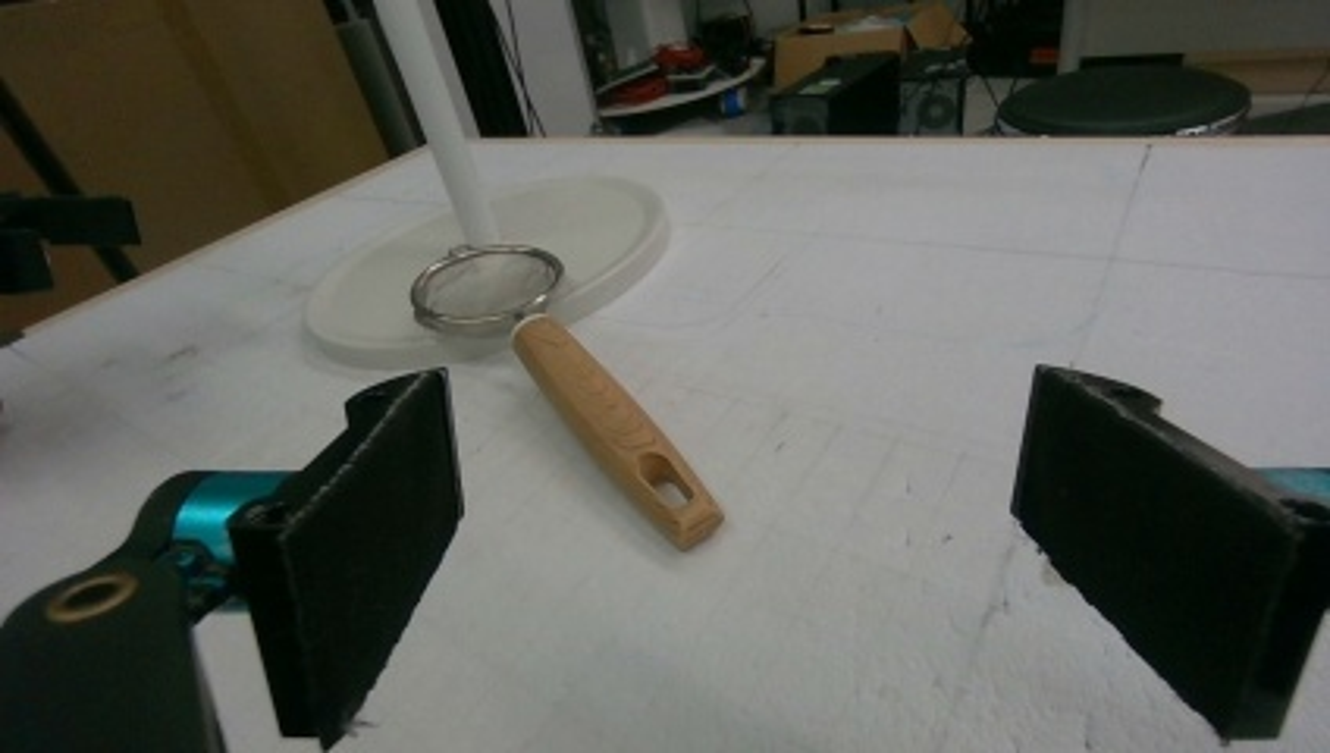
[INFO] the handle at pixel x=635, y=453 measured width: 21 mm
[INFO] camera range to the handle at pixel x=635, y=453: 204 mm
